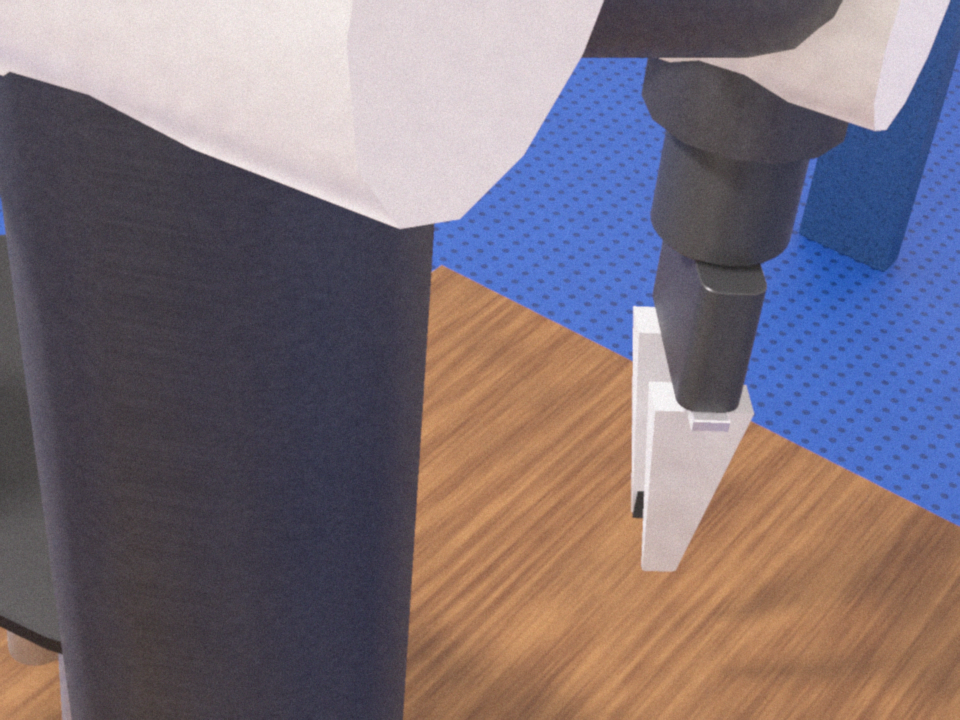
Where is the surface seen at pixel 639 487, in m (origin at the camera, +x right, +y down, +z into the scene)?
(0.077, 0.061, 0.875)

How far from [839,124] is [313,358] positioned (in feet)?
1.353

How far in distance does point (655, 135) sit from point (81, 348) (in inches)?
103.78

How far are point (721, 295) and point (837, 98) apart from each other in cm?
10.6

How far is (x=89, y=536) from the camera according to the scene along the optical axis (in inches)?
14.72

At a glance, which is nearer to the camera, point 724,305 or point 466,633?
point 724,305

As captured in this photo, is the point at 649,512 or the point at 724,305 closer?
the point at 724,305

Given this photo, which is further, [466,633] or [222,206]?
[466,633]

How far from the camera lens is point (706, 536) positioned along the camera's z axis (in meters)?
1.006

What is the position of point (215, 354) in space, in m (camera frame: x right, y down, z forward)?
(-0.047, -0.001, 0.327)

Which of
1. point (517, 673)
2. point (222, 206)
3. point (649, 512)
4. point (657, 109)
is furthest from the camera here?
point (517, 673)

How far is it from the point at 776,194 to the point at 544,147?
215.8 centimetres

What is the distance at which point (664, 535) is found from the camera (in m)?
0.838

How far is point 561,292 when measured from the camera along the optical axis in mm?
2562

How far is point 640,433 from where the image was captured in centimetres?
85.3

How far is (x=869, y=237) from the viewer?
2.664 meters

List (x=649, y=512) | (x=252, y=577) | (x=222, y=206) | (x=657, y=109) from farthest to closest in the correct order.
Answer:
(x=649, y=512), (x=657, y=109), (x=252, y=577), (x=222, y=206)

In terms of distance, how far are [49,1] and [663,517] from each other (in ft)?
1.939

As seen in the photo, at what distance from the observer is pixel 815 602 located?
3.196ft

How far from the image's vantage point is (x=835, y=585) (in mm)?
986

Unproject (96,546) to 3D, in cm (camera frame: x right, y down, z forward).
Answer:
(-7.9, 3.8, 37.4)

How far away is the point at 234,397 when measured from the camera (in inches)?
13.19

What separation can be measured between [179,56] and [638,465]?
2.038 ft
